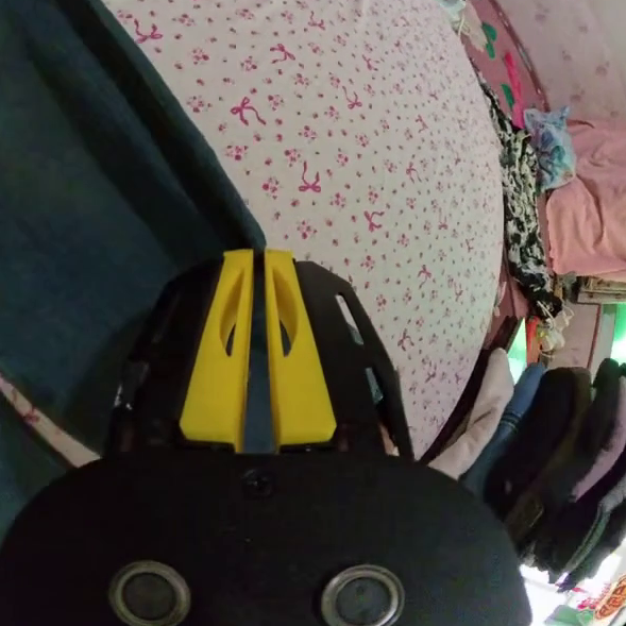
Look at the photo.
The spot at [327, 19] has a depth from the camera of 12 in.
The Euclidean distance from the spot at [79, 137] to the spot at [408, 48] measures 22 in.
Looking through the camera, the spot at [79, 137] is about 6 in away.
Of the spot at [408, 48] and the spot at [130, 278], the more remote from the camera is the spot at [408, 48].
